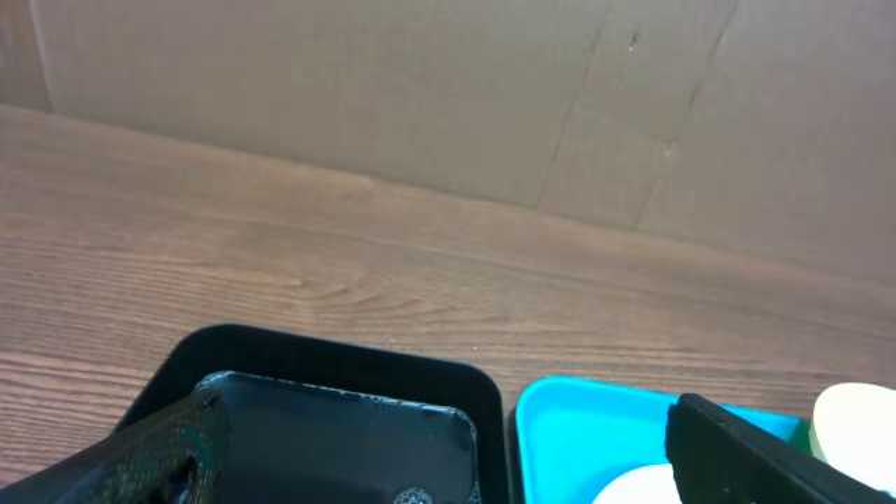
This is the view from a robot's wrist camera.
In the left-right direction, how far is the blue plate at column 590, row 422 from the fingers?

Right 10 cm.

If the end effector travels 20 cm straight along where it's pointed, does it stop short of the blue plate?

Nope.

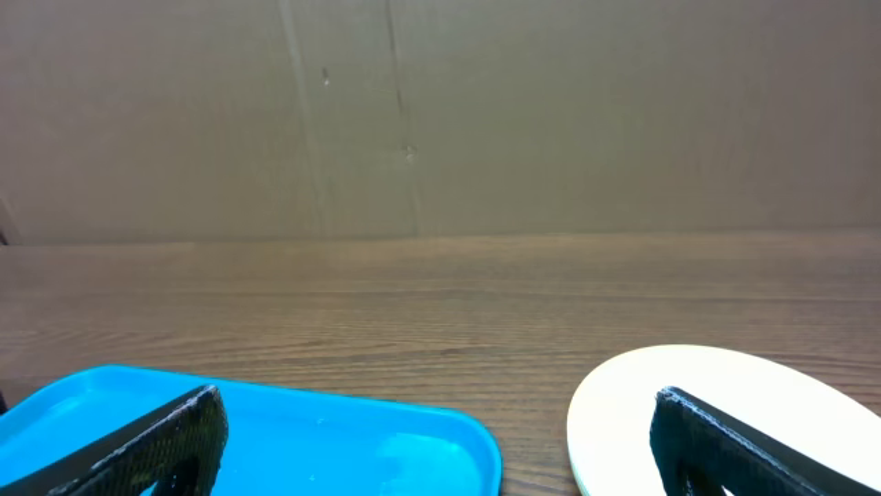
In the left-right direction, how far is the blue plate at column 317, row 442 from the fingers?

Left 9 cm.

If the end effector travels 30 cm straight along where it's pointed, does it stop short of the blue plate?

Nope.

